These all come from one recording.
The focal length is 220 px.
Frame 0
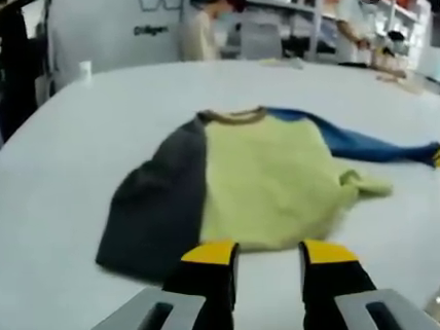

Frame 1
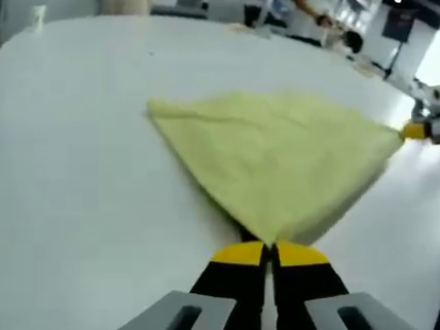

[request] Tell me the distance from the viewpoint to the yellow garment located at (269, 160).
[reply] 0.215 m
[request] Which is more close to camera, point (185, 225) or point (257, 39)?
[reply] Point (185, 225)
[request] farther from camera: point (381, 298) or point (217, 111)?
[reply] Point (217, 111)
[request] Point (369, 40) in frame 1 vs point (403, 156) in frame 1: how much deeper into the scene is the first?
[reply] 3.250 m
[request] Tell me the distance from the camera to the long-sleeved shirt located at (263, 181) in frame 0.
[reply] 0.266 m
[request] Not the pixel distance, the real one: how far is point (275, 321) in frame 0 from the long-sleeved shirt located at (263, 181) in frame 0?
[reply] 0.165 m
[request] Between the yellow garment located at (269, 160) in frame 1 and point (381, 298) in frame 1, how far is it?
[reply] 0.175 m
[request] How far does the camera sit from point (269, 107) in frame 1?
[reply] 0.298 m
